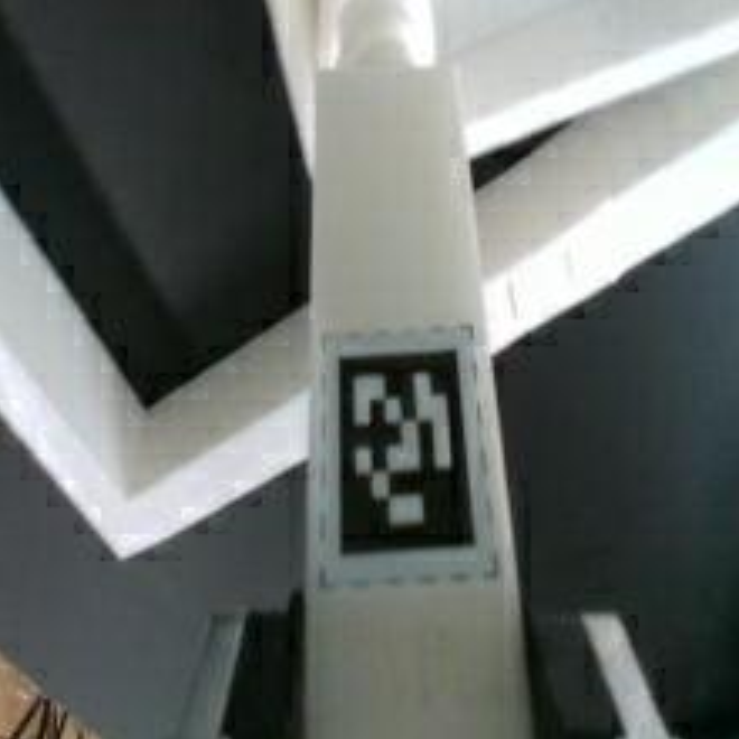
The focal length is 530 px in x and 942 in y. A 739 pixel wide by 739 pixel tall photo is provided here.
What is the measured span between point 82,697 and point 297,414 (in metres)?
0.26

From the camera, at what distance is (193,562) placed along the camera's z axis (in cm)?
30.4

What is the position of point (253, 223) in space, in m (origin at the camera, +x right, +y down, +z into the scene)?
(-0.046, -0.033, 0.211)

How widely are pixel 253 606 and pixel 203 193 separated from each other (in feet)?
0.56

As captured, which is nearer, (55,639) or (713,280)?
(713,280)

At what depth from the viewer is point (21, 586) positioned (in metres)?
0.31

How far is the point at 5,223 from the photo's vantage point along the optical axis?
201mm

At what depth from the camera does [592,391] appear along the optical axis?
0.25 meters

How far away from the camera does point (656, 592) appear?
1.086ft

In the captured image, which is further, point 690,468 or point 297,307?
point 690,468

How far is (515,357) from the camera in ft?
0.80

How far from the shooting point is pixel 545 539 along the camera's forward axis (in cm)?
30.4

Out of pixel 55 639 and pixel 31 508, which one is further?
pixel 55 639

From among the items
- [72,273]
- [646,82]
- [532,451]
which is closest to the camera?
[646,82]

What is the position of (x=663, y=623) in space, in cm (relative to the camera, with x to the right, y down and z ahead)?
(19.2, 9.3, 34.6)

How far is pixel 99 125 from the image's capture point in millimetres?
192

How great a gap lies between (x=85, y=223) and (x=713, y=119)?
224mm

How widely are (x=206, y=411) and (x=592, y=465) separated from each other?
194 mm

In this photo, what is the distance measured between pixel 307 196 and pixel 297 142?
0.54 inches

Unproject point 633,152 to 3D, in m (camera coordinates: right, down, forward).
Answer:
(0.088, -0.041, 0.178)

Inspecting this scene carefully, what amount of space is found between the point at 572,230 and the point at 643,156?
26mm

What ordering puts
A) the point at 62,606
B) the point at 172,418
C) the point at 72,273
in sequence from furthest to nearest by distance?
1. the point at 62,606
2. the point at 172,418
3. the point at 72,273

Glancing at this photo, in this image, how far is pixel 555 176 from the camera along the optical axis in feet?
0.62
